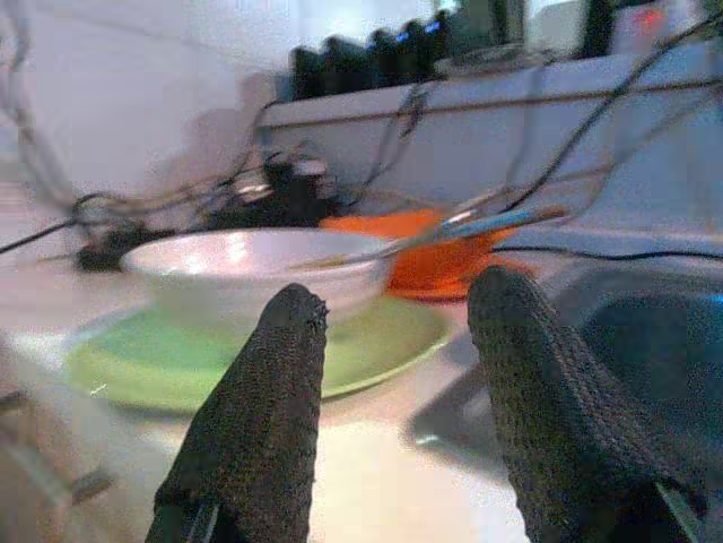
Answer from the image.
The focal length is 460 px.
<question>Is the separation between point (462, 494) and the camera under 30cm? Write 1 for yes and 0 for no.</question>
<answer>1</answer>
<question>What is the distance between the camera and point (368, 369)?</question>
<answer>Somewhere near 25.4cm.</answer>
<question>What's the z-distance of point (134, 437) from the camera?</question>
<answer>22.5cm or so.</answer>
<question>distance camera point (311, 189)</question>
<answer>Depth: 72.7cm.</answer>
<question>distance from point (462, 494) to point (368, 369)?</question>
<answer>Around 9.5cm, point to point.</answer>
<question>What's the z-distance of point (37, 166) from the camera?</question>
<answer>Approximately 61.1cm.</answer>
